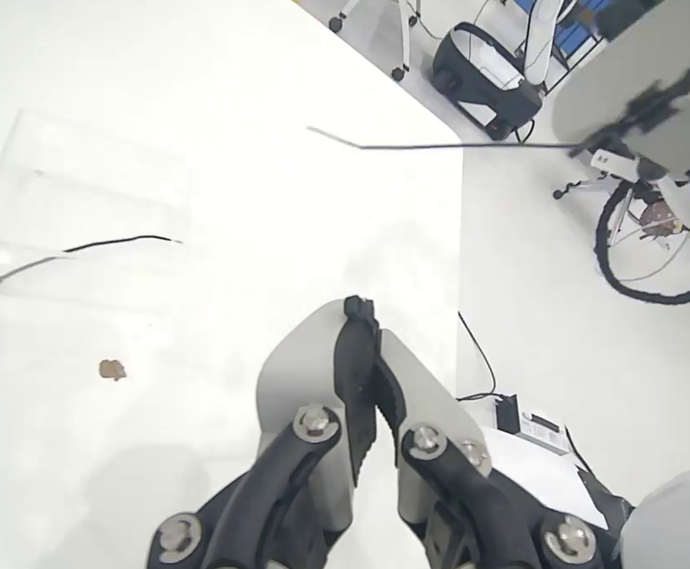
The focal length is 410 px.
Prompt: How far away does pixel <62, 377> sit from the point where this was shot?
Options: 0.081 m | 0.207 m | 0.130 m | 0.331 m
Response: 0.207 m

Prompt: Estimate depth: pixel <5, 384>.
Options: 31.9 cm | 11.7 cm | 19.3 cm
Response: 19.3 cm

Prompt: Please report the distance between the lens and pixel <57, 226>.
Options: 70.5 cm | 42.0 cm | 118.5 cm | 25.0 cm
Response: 25.0 cm

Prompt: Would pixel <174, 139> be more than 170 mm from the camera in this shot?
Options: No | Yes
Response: Yes

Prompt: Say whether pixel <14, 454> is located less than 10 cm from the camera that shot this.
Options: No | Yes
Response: No

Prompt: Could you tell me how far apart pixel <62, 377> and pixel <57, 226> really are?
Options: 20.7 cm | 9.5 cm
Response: 9.5 cm

